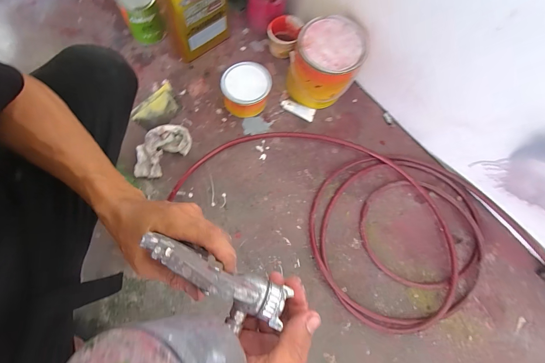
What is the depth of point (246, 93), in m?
0.69
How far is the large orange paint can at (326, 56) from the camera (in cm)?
70.3
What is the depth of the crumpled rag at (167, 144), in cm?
71.1
